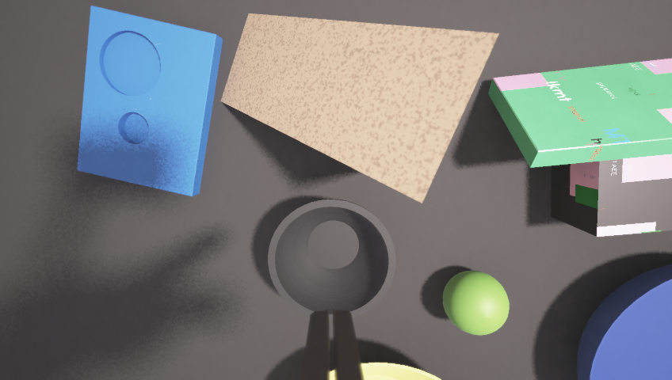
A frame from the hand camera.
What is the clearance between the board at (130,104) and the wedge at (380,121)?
0.2 in.
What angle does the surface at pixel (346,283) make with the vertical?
37°.
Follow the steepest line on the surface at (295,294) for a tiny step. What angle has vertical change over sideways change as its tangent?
76°.
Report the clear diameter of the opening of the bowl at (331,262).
2.9 in.
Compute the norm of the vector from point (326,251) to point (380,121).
5.3 in.
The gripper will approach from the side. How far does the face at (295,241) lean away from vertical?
37°.
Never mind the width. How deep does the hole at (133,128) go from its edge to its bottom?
0.3 in.
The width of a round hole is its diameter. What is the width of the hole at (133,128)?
0.9 in.
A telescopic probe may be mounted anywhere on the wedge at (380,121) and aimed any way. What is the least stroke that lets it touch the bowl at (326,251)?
1.0 in.
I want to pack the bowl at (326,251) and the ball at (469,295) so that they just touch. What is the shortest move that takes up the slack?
1.8 in.
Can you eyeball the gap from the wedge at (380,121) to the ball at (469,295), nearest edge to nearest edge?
3.6 in.
